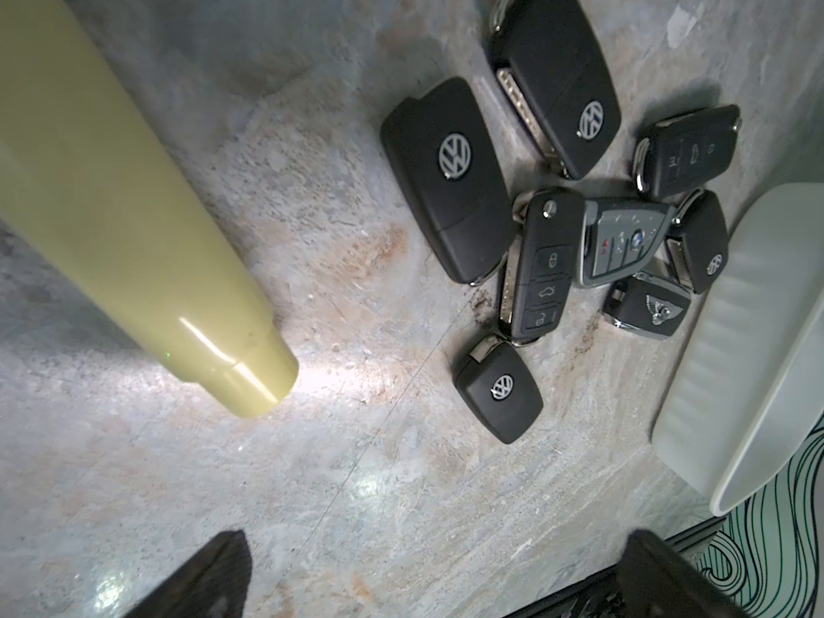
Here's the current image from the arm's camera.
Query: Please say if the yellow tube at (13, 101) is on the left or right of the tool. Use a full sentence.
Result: Compared with the jaws, the yellow tube at (13, 101) is off to the left.
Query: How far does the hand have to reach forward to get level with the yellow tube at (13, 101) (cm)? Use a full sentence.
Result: Counting only the direction the gripper points, the yellow tube at (13, 101) is ahead of the jaw tips by 1.1 cm.
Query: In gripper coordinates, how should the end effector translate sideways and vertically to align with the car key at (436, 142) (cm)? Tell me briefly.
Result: Go 0.2 cm to the right and 8.4 cm up.
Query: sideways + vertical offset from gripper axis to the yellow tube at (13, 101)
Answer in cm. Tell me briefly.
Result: Move 7.0 cm to the left and 9.1 cm up.
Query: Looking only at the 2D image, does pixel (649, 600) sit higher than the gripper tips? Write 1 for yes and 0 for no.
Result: 0.
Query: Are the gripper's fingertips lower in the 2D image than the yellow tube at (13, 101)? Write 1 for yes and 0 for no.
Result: 1.
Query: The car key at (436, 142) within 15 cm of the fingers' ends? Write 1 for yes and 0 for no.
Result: 1
